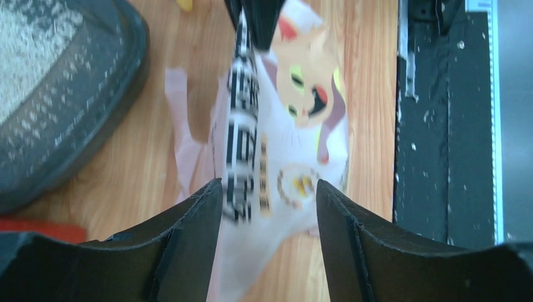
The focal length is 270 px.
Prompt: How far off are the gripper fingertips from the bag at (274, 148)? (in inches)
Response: around 1.9 in

